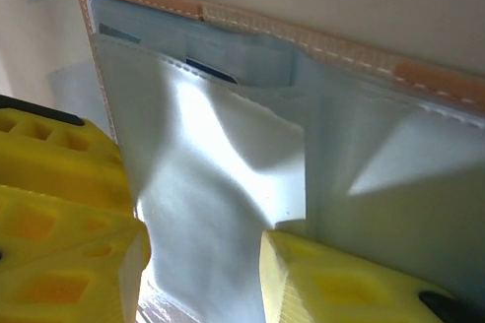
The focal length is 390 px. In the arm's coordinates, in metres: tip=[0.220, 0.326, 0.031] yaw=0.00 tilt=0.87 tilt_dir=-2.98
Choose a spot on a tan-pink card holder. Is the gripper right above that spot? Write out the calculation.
Tan-pink card holder: pixel (356, 52)
Where the gripper would land: (227, 231)
Error right in the picture: about 0.017 m
Error up in the picture: about 0.053 m
Picture right, in the arm's axes = (cos(yaw), sin(yaw)) = (cos(0.00), sin(0.00)) = (1.000, 0.000)
Picture up, in the arm's axes = (-sin(yaw), cos(yaw)) = (0.000, 1.000)
Move = error right * picture right + error up * picture up = 0.017 * (1.000, 0.000) + 0.053 * (0.000, 1.000) = (0.017, 0.053) m
Goal = tip + move = (0.220, 0.326) + (0.017, 0.053) = (0.237, 0.379) m
Length of the move = sqrt(0.017^2 + 0.053^2) = 0.056 m
Lined up (within 0.02 m)? 0.056 >= 0.02, so no
